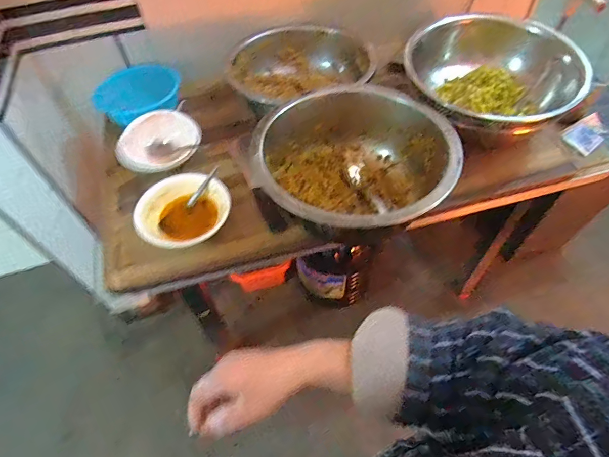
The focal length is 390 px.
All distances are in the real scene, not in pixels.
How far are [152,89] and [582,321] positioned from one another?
65.92 inches

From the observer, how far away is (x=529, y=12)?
1.170 metres

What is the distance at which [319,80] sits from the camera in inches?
41.36

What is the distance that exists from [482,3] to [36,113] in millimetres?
1286

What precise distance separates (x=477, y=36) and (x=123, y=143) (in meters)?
0.811

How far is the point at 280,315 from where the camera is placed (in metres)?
1.451

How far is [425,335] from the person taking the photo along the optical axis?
1.202 ft

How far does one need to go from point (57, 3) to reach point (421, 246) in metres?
1.230

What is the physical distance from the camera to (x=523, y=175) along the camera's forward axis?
805mm

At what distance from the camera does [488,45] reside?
34.47 inches

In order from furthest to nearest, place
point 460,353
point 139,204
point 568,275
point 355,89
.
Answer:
point 568,275
point 355,89
point 139,204
point 460,353

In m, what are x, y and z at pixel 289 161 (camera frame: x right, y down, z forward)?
(-0.031, -0.134, 0.765)

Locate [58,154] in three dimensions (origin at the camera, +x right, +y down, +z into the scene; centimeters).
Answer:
(-59.5, -17.8, 93.8)

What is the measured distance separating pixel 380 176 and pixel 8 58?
82.5 cm

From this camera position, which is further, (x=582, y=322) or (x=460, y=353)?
(x=582, y=322)

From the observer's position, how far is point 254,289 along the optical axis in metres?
1.416

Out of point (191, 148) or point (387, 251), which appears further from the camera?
point (387, 251)

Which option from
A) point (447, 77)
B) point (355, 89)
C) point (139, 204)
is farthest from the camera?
point (447, 77)

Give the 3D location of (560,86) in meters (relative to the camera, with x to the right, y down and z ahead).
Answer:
(0.539, -0.299, 0.814)

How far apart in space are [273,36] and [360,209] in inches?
22.34

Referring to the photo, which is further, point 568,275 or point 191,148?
point 568,275

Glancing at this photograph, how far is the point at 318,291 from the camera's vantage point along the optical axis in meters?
1.348

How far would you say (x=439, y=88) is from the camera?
927 millimetres
